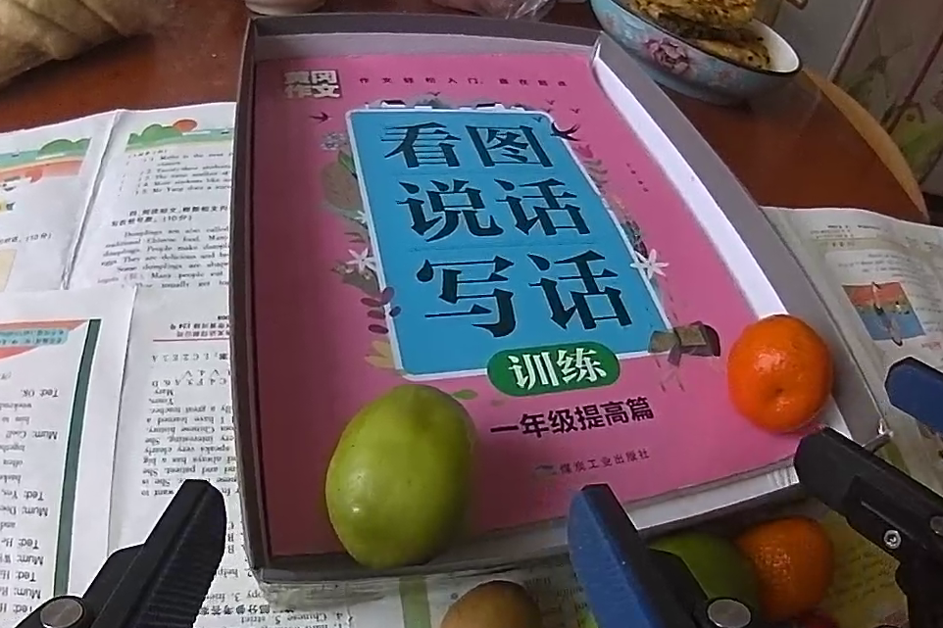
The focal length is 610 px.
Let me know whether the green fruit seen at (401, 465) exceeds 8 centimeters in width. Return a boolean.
False
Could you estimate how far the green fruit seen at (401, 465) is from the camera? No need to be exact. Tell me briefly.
14 centimeters.
